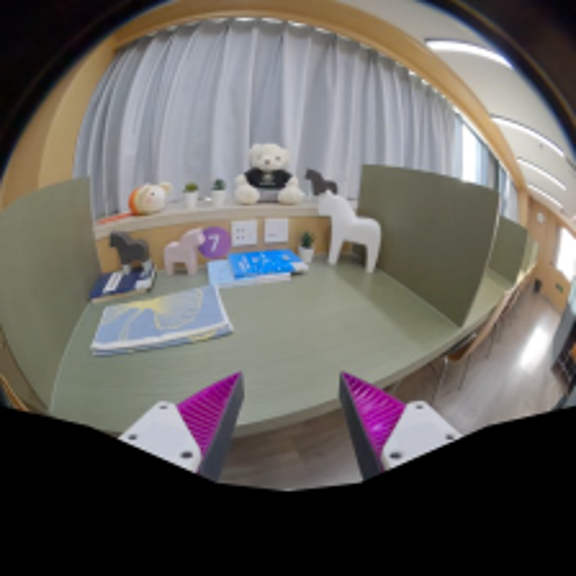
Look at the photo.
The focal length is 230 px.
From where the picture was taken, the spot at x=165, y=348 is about 0.41 metres away.
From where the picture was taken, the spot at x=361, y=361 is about 0.41 metres away.
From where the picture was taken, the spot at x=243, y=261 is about 0.74 metres away.
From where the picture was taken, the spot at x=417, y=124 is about 1.05 metres away.
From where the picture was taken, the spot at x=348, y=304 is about 0.59 metres away.
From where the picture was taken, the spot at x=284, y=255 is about 0.79 metres away.
